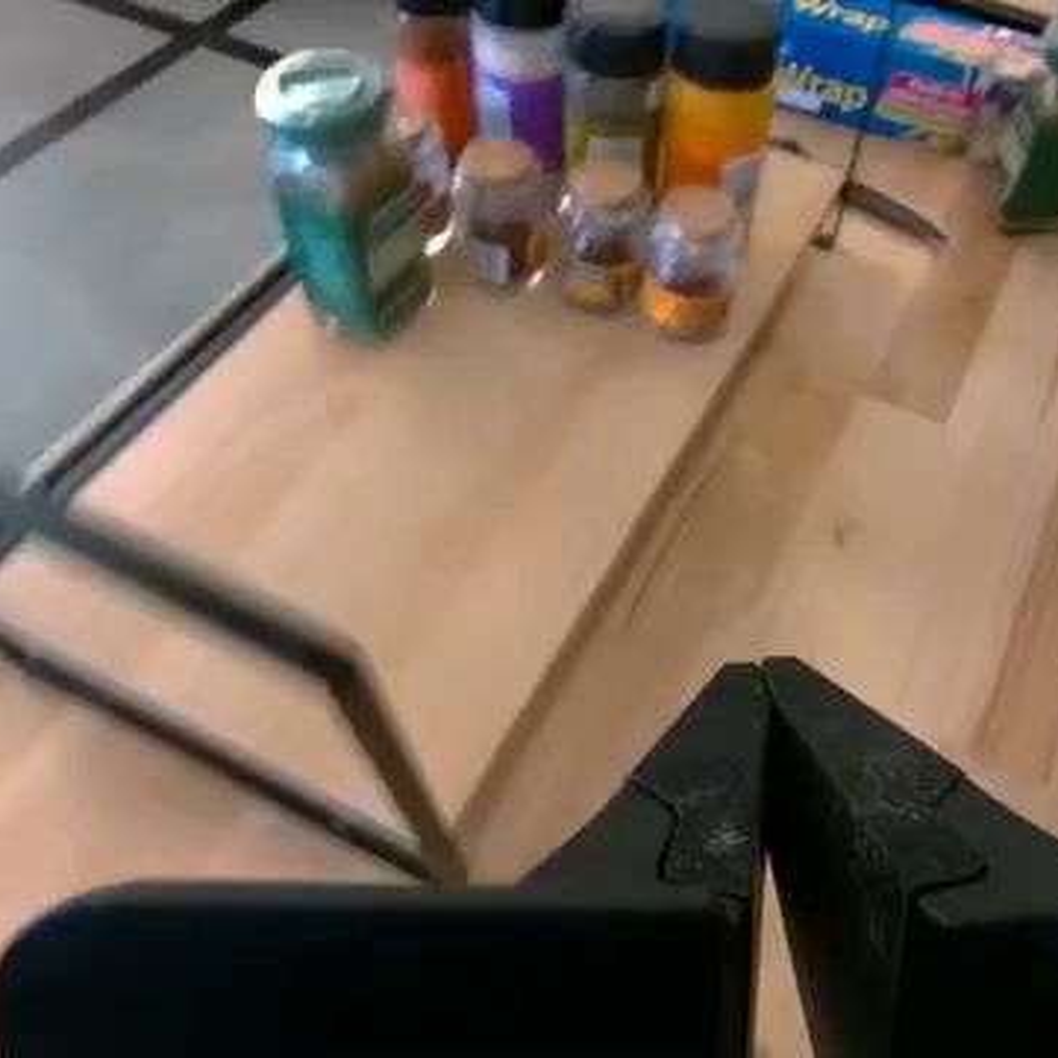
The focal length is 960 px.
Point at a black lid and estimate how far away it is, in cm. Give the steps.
Position in the image: (724, 72)
Endpoints: (674, 45), (777, 45)
Apparent size = 777 − 674 = 103 px
True size ≈ 4.1 cm
Distance = focal length × true size ÷ apparent size = 960 × 4.1 ÷ 103 = 38.2 cm
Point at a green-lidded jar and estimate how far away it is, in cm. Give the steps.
Position in the image: (351, 195)
Endpoints: (280, 210), (417, 176)
Apparent size = √((417 − 280)² + (210 − 176)²) = 141 px
True size ≈ 5.5 cm
Distance = focal length × true size ÷ apparent size = 960 × 5.5 ÷ 141 = 37.4 cm
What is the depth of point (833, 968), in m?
0.076
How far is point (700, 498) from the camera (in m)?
0.435
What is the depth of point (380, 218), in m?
0.372
